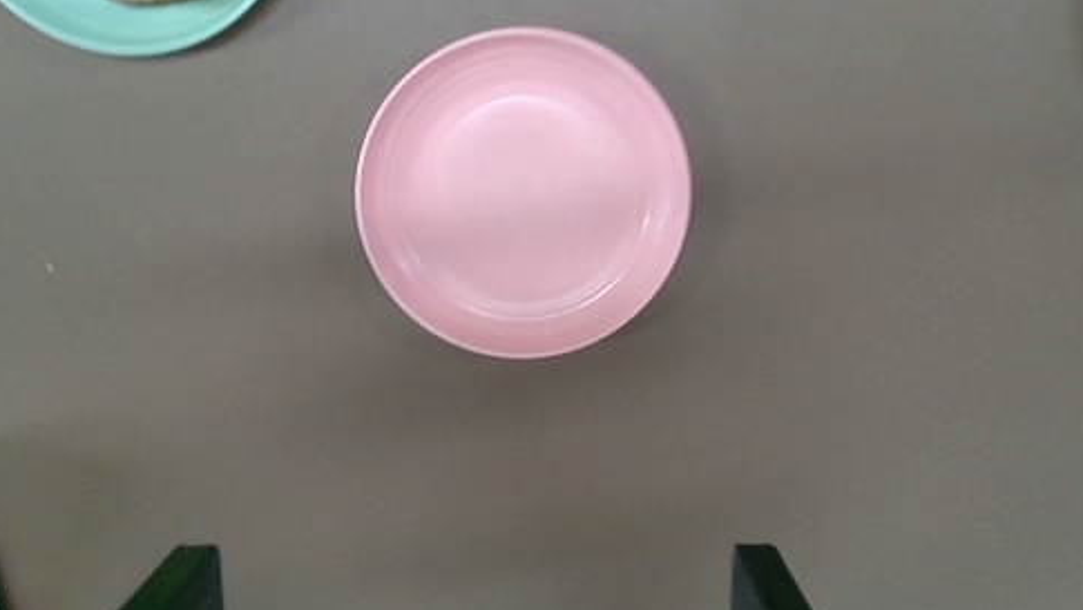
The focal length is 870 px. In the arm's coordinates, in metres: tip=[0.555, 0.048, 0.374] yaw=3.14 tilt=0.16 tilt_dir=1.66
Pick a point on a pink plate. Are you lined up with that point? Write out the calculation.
Pink plate: at (523, 173)
Where the gripper would land: (506, 188)
Error right in the image: about 0.010 m
Error up in the image: about 0.009 m
Image right, in the arm's axes = (cos(yaw), sin(yaw)) = (cos(3.14), sin(3.14)) = (-1.000, 0.002)
Image up, in the arm's axes = (-sin(yaw), cos(yaw)) = (-0.002, -1.000)
Move = error right * image right + error up * image up = 0.010 * (-1.000, 0.002) + 0.009 * (-0.002, -1.000) = (-0.010, -0.009) m
Goal = tip + move = (0.555, 0.048) + (-0.010, -0.009) = (0.545, 0.039) m
Length of the move = sqrt((-0.010)^2 + (-0.009)^2) = 0.013 m
Lined up (within 0.02 m)? 0.013 < 0.02, so yes
